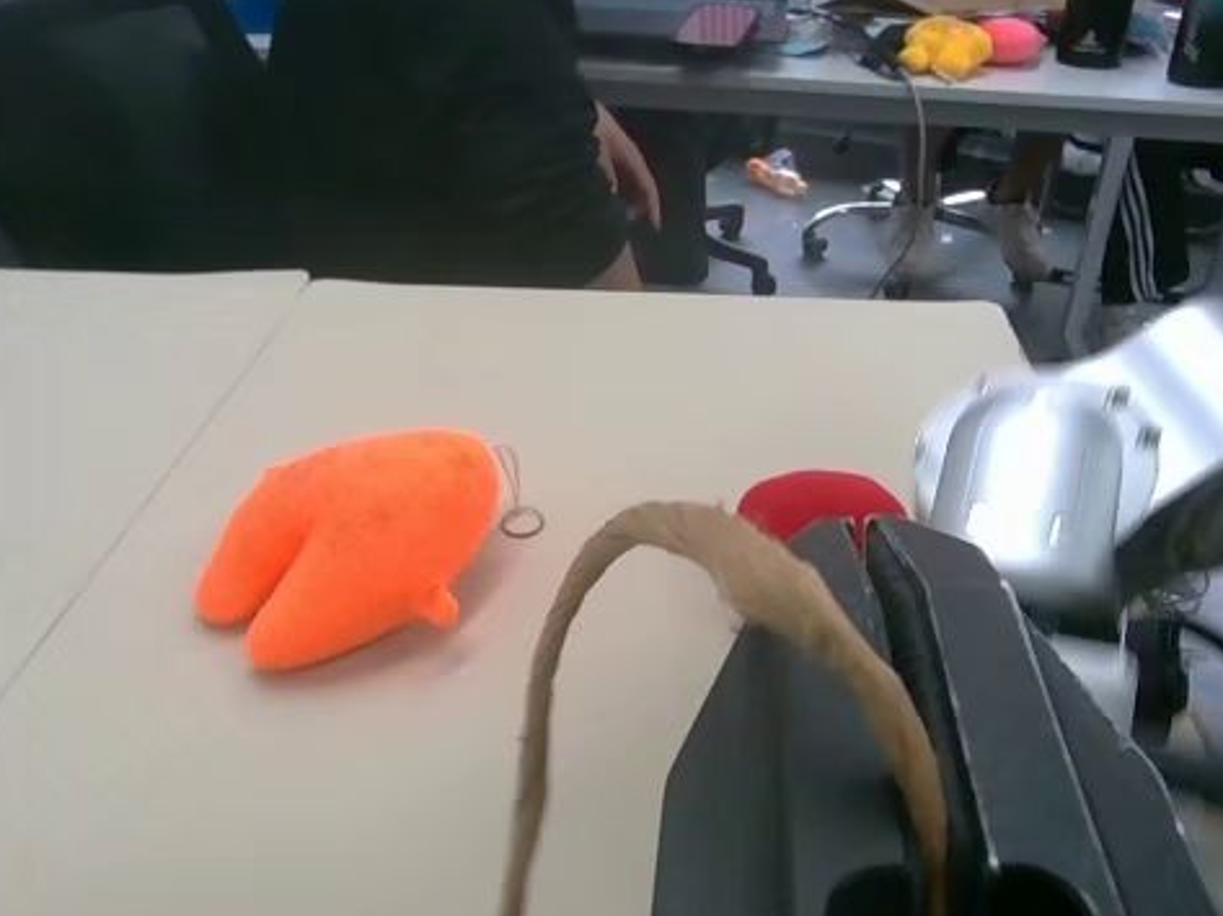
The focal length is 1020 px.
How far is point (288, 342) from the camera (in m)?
0.614
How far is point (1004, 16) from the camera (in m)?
1.149
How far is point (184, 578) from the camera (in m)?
0.433
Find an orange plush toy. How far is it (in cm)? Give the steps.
Position in the image: (350, 539)
Edges: (197, 589), (497, 508)
Span in pixels = √((497 - 197)² + (589 - 508)²) = 311 px
Real span ≈ 12.3 cm
Depth = focal length × real span / span in pixels = 1020 × 12.3 / 311 = 40.3 cm
